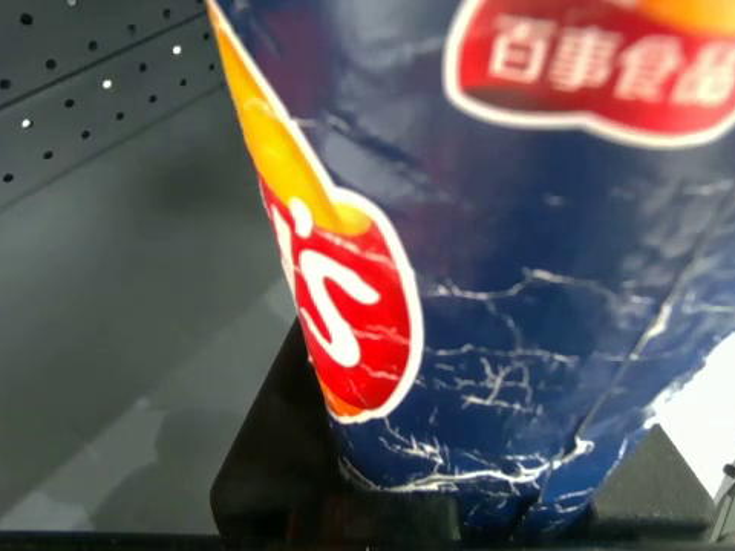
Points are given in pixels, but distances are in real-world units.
Find the distance between the spot at pixel column 14, row 485 and the spot at pixel column 166, row 274. Roughly is fine.
Answer: 5 in
Find the distance between the spot at pixel column 149, row 485 and the spot at pixel column 11, row 245. Roughly is fine.
Answer: 6 in
Find the distance between the spot at pixel column 77, row 286 and the spot at pixel column 146, row 28. Roughly is fine.
Answer: 6 in
Distance from camera to the spot at pixel column 212, row 253: does it exceed 30 in? (yes/no)
Answer: No
Tell me which of the spot at pixel column 14, row 485 and the spot at pixel column 77, row 286 sits nearer to the lens.
Answer: The spot at pixel column 14, row 485
I need to know: is the spot at pixel column 146, row 28 nearer the camera than the spot at pixel column 149, row 485 is? (yes/no)
Answer: No
Camera-to-spot at pixel column 11, row 245 range? Roughly is fine.
Answer: 11 in
